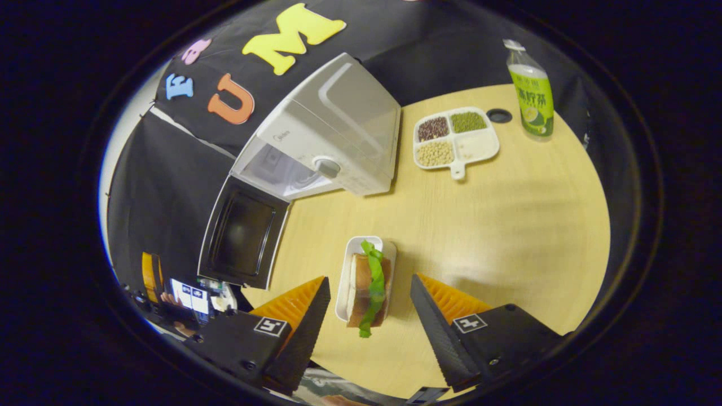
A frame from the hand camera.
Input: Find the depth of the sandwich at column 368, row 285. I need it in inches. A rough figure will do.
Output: 6 inches
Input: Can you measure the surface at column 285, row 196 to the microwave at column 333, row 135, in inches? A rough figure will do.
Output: 16 inches
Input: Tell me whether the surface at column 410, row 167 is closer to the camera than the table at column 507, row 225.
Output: no
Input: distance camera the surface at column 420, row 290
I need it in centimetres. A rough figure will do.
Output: 11 centimetres
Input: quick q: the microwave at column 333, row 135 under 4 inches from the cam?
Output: no
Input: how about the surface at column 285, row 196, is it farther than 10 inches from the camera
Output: yes
